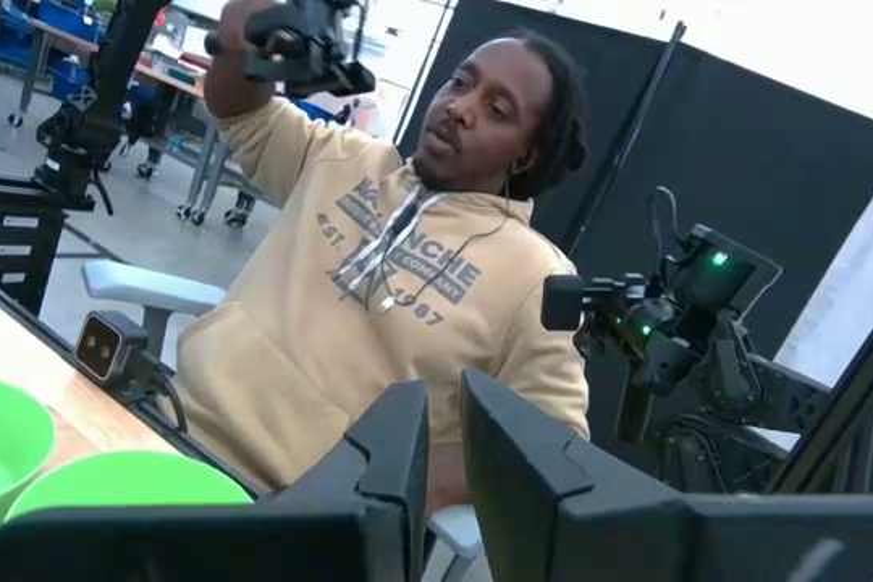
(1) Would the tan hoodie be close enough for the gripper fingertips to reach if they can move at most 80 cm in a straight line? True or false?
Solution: True
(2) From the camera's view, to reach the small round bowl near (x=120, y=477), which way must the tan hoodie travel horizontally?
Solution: left
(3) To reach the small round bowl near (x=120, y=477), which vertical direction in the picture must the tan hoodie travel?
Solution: down
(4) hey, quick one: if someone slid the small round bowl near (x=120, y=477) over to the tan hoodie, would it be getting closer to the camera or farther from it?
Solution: farther
